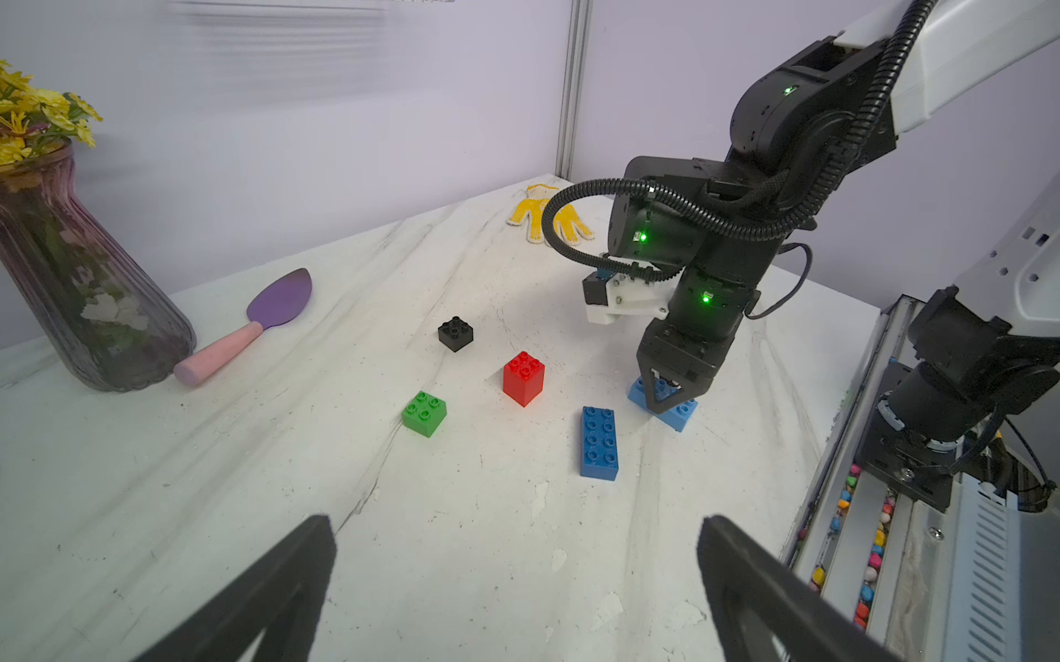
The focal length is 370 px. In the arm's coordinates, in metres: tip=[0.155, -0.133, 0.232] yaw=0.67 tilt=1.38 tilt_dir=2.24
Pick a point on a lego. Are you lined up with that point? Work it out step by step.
Lego: at (523, 378)
Going straight down, the gripper lands: below the image
Offset right in the image ≈ 0.007 m
Offset up in the image ≈ 0.231 m
Image right, in the arm's axes = (cos(yaw), sin(yaw)) = (cos(0.67), sin(0.67)) = (0.784, 0.621)
Image up, in the arm's axes = (-sin(yaw), cos(yaw)) = (-0.621, 0.784)
Move = offset right × image right + offset up × image up = 0.007 × (0.784, 0.621) + 0.231 × (-0.621, 0.784) = (-0.138, 0.185) m
New position = tip + move = (0.155, -0.133) + (-0.138, 0.185) = (0.017, 0.052) m
Distance to move = √((-0.138)² + 0.185²) = 0.231 m
Lined up (within 0.02 m)? 0.231 ≥ 0.02, so no
